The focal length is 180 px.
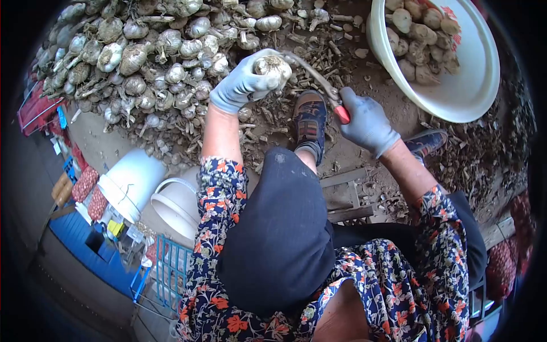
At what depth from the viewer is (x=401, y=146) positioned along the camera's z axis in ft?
0.758

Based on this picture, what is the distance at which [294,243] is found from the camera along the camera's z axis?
0.162 meters

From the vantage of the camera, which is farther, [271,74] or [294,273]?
[271,74]

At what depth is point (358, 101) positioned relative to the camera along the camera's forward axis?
0.758ft

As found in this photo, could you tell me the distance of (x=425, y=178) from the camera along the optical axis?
0.205 m

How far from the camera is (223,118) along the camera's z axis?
0.927ft

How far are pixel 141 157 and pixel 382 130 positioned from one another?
3.072 feet

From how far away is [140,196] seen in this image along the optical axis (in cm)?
65.6

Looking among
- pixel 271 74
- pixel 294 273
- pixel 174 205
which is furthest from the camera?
pixel 174 205

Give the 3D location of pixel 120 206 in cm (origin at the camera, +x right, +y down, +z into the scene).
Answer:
(-70.4, 13.3, 56.1)

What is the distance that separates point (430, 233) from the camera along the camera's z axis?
0.193 m

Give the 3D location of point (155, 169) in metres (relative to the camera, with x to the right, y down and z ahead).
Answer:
(-0.592, -0.040, 0.731)

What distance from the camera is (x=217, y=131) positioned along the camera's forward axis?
282 mm

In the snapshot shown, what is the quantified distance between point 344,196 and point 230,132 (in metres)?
0.525

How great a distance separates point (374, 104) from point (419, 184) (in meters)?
0.149

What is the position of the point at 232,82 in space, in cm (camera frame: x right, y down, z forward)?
(-6.6, -14.8, 24.2)

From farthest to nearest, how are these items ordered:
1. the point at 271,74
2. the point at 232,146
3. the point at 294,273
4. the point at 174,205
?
1. the point at 174,205
2. the point at 232,146
3. the point at 271,74
4. the point at 294,273

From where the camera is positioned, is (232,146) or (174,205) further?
(174,205)

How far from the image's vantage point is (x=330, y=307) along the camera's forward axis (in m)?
0.161

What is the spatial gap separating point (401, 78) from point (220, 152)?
309 millimetres

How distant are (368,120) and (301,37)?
27.3cm

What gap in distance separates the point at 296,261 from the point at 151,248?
375.9 centimetres
